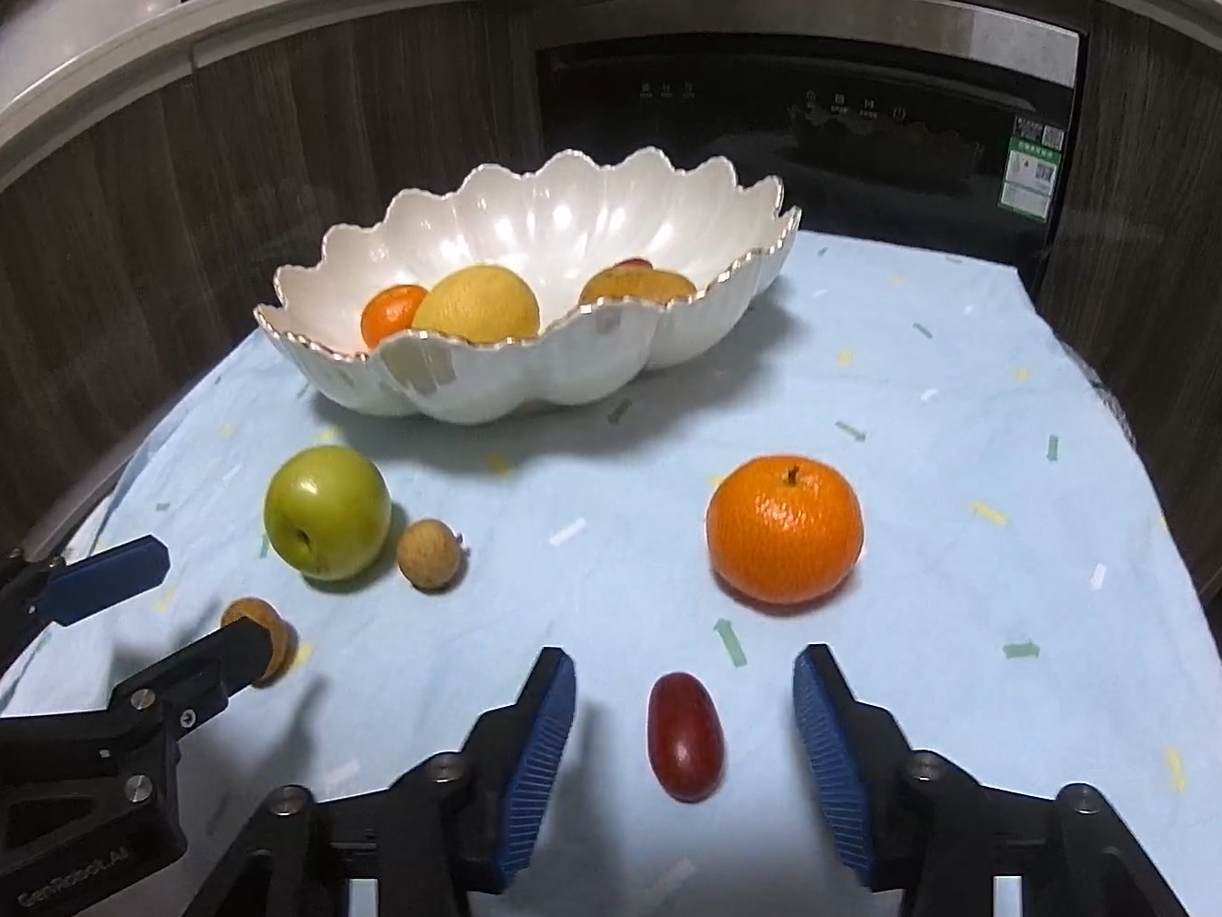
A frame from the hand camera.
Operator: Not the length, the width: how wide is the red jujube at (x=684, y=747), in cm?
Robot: about 1.9 cm
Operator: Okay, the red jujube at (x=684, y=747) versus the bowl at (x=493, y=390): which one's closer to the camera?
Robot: the red jujube
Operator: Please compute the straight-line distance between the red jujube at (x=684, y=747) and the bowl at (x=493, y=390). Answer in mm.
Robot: about 135 mm
